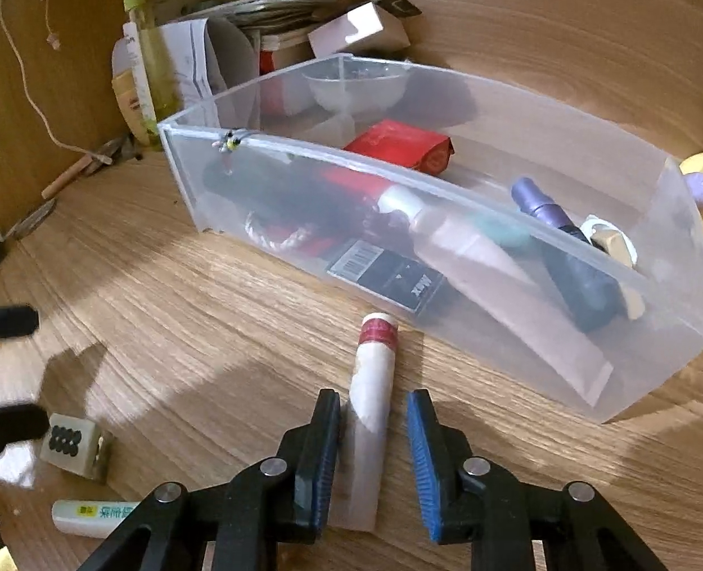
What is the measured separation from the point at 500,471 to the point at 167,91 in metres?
0.41

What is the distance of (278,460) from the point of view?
0.252ft

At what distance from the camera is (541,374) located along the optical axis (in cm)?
11.7

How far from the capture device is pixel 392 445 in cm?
11.6

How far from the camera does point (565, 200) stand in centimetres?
20.7

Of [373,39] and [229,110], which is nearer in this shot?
[229,110]

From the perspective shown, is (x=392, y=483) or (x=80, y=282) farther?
(x=80, y=282)

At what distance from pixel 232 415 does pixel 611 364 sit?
142mm

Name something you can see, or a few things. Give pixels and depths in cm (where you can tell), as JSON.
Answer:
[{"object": "red-capped tube", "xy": [371, 376], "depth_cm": 12.1}, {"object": "clear plastic bin", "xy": [675, 303]}]

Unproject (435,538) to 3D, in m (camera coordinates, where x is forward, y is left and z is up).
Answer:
(0.060, -0.018, -0.055)

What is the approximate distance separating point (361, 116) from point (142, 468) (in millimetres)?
282

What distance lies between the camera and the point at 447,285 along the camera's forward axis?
118 mm

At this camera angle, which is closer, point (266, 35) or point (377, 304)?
point (377, 304)

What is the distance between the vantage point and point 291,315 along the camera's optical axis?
0.16 metres

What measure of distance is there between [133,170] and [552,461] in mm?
415

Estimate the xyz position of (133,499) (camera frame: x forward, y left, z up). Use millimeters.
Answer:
(100, 91, -83)

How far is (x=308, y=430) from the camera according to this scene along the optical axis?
92mm

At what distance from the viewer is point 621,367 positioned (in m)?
0.09
